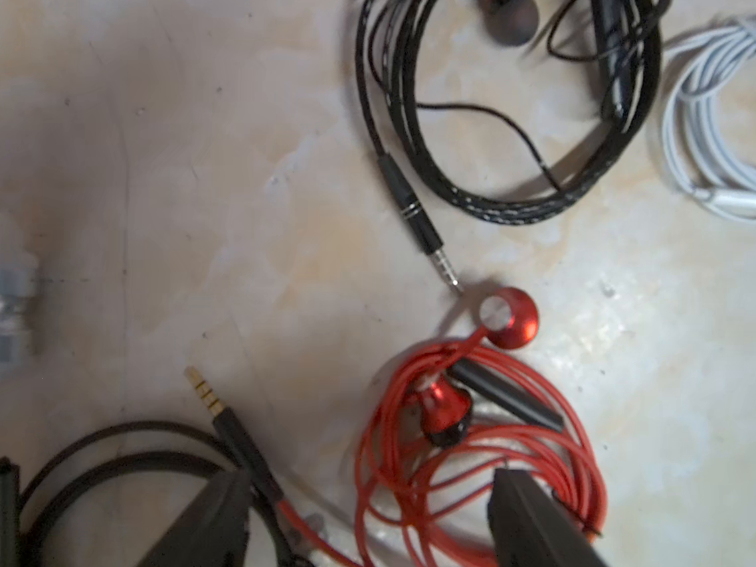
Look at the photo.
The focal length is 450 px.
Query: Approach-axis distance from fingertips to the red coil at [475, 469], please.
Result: 2.2 cm.
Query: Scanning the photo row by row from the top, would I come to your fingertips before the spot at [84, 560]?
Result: Yes.
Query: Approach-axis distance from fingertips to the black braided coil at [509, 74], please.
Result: 7.2 cm.
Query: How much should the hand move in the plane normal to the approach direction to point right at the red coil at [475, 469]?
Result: Right by 3.0 cm; down by 2.1 cm.
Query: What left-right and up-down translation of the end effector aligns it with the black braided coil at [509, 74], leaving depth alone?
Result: Right by 4.0 cm; up by 7.0 cm.
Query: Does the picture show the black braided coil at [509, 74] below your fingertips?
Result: No.
